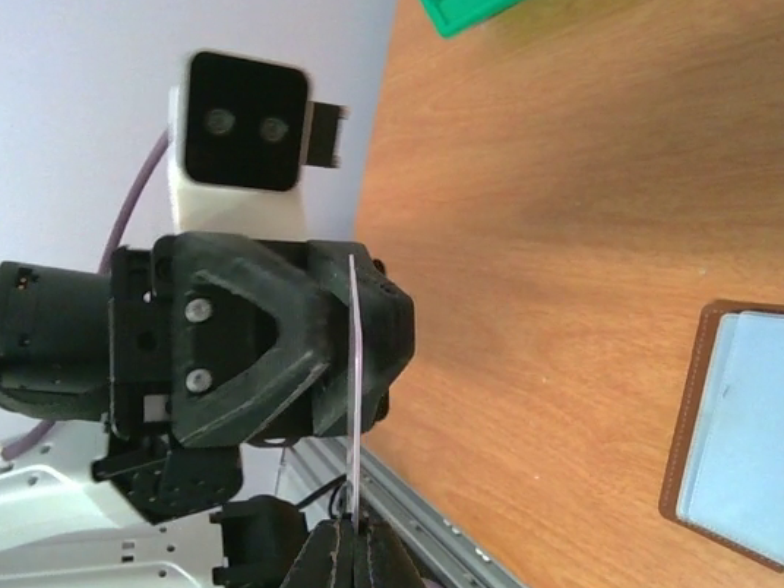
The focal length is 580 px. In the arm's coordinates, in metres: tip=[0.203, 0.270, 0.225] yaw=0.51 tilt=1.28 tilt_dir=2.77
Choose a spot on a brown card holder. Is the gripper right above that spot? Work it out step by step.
Brown card holder: pixel (713, 312)
Going straight down, the gripper lands: right of the image
Gap right in the image ≈ -0.054 m
Gap up in the image ≈ 0.110 m
Image right, in the arm's axes = (cos(yaw), sin(yaw)) = (cos(0.51), sin(0.51)) = (0.873, 0.488)
Image up, in the arm's axes = (-sin(yaw), cos(yaw)) = (-0.488, 0.873)
Move = gap right × image right + gap up × image up = -0.054 × (0.873, 0.488) + 0.110 × (-0.488, 0.873) = (-0.101, 0.070) m
New position = tip + move = (0.203, 0.270) + (-0.101, 0.070) = (0.102, 0.340) m
Length of the move = √((-0.101)² + 0.070²) = 0.123 m
Lined up (within 0.02 m)? 0.123 ≥ 0.02, so no
